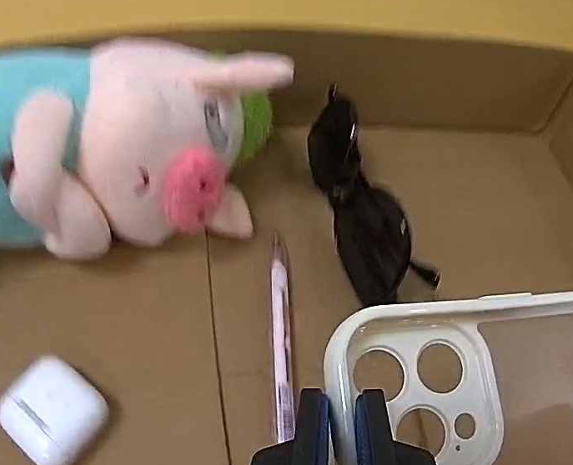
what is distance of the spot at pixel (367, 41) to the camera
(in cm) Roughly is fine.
About 30 centimeters.
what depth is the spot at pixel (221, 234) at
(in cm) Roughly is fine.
29 centimeters.
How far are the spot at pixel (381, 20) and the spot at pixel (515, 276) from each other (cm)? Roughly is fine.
31 centimeters or so.
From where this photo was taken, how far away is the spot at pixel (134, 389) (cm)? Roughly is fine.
Roughly 23 centimeters from the viewpoint.
